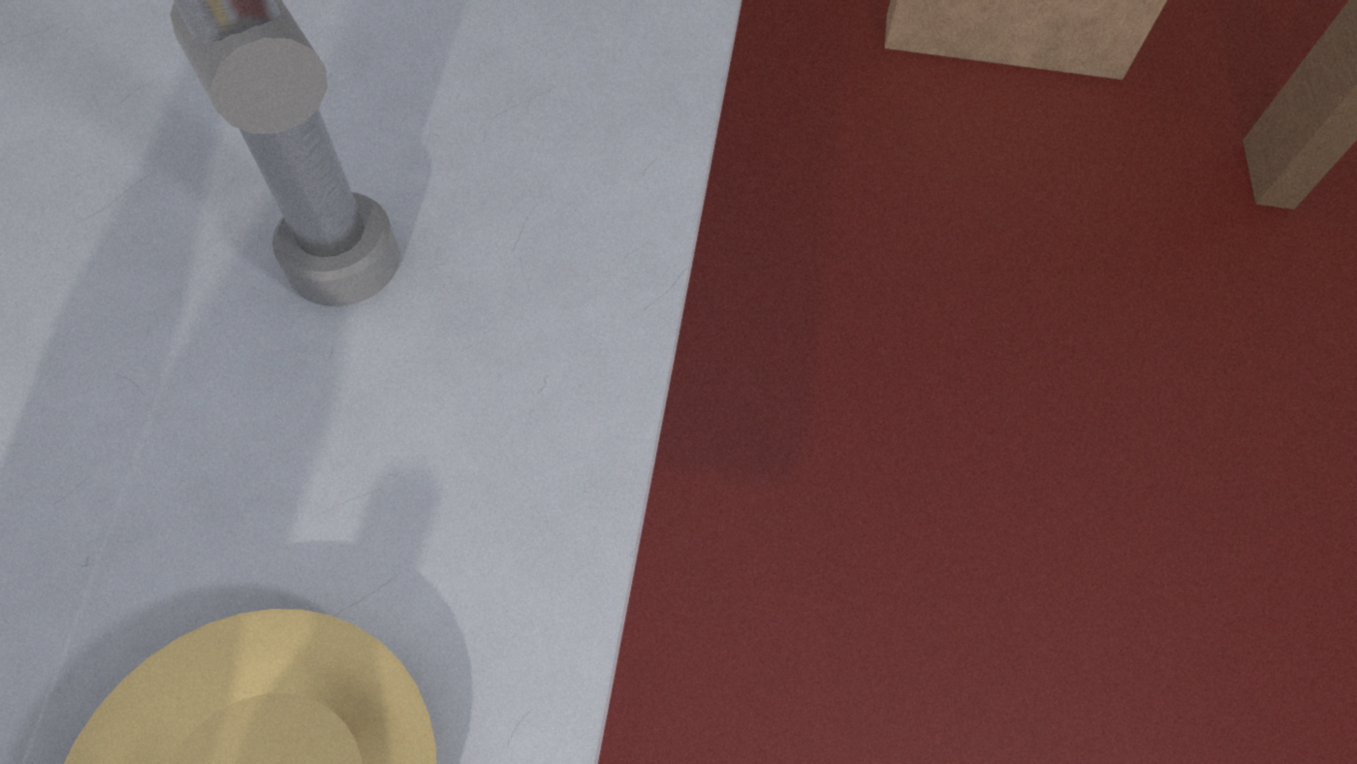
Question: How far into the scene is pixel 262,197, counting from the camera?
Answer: ~25.4 inches.

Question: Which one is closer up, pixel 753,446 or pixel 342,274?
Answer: Pixel 342,274.

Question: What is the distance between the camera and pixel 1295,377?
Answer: ~61.9 inches.

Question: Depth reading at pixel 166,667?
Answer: ~18.4 inches.

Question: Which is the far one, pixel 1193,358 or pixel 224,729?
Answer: Pixel 1193,358.

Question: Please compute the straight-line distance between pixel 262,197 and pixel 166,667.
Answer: ~12.8 inches.

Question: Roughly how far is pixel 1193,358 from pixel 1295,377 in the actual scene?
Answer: ~6.6 inches.

